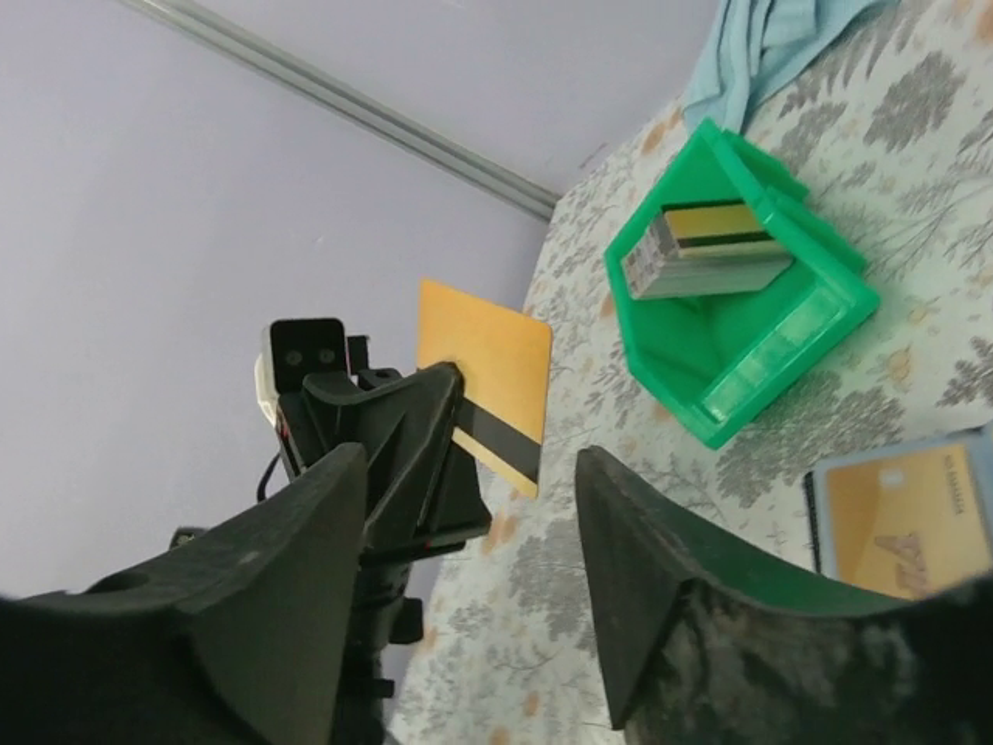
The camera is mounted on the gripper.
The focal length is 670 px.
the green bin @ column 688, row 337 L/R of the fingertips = right
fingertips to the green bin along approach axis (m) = 0.225
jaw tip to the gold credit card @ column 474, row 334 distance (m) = 0.082
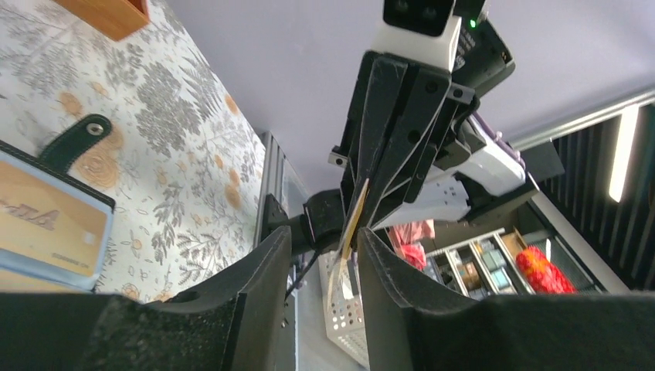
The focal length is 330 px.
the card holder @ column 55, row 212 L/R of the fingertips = left
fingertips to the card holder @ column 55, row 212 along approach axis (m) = 0.049
